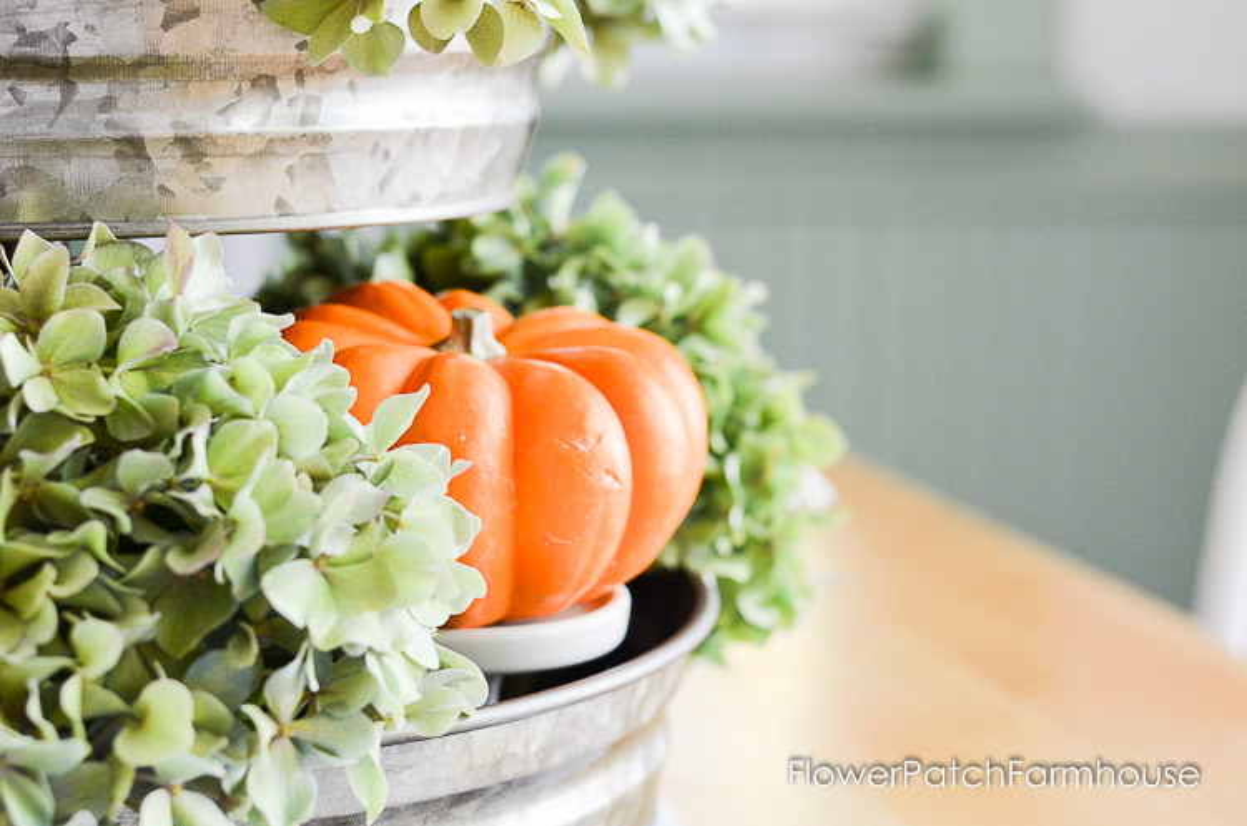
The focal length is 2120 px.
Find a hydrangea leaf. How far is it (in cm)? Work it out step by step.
Location: (158, 725)
Edges: (128, 763), (185, 687)
Size in pixels = sqrt((185 - 128)**2 + (763 - 687)**2) = 95 px
Physical size ~ 1.7 cm
Distance = focal length * physical size / size in pixels = 2120 * 1.7 / 95 = 37.9 cm
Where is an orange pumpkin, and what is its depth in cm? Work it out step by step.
Location: (532, 431)
Edges: (346, 288), (669, 537)
Size in pixels = sqrt((669 - 346)**2 + (537 - 288)**2) = 408 px
Physical size ~ 9.2 cm
Distance = focal length * physical size / size in pixels = 2120 * 9.2 / 408 = 47.8 cm
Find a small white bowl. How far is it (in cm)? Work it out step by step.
Location: (546, 637)
Edges: (439, 642), (627, 620)
Size in pixels = sqrt((627 - 439)**2 + (642 - 620)**2) = 189 px
Physical size ~ 4.2 cm
Distance = focal length * physical size / size in pixels = 2120 * 4.2 / 189 = 47.1 cm
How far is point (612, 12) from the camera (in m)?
0.557
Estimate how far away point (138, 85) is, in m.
0.413
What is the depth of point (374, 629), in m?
0.383
